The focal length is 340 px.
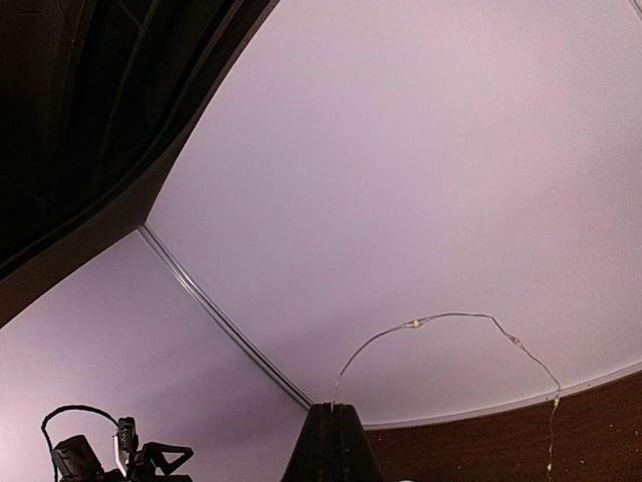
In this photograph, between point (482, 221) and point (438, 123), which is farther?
point (482, 221)

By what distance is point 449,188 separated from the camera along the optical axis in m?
0.512

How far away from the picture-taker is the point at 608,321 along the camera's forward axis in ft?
1.528

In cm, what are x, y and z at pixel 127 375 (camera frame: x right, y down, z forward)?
(-52.7, 36.2, 75.0)

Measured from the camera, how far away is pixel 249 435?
0.887 metres

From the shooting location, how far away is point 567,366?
54.7cm

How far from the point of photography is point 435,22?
393 millimetres

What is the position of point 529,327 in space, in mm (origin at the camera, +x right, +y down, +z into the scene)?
(388, 170, 555)

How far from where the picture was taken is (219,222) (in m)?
0.806

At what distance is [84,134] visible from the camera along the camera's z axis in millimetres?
2292

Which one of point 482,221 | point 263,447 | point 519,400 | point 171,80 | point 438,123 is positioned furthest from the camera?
point 171,80

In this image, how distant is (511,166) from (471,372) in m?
0.467

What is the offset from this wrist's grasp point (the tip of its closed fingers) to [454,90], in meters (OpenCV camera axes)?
(0.184, -0.266, 0.342)

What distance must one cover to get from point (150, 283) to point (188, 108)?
2.387 meters

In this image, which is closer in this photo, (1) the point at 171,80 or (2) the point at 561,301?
(2) the point at 561,301

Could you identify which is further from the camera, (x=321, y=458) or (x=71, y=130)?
(x=71, y=130)

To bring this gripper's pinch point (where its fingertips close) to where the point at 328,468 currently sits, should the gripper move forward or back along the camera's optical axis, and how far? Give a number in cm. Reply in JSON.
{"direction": "back", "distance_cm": 2.9}

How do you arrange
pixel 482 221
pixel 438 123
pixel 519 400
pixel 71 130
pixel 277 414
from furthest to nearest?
pixel 71 130 > pixel 277 414 > pixel 519 400 > pixel 482 221 > pixel 438 123

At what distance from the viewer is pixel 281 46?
50.8 centimetres

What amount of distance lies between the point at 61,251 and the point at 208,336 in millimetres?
2675

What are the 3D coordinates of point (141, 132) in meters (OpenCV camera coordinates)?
(-1.835, -1.062, 2.945)

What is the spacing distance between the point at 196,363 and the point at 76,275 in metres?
0.428

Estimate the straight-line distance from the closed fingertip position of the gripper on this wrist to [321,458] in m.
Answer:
0.028

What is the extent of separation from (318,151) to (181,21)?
7.994ft

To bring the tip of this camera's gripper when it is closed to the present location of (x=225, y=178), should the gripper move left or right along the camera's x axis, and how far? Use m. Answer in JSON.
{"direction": "left", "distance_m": 0.224}

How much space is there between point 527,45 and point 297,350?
88.8 centimetres

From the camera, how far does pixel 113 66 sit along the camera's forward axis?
211.1 centimetres
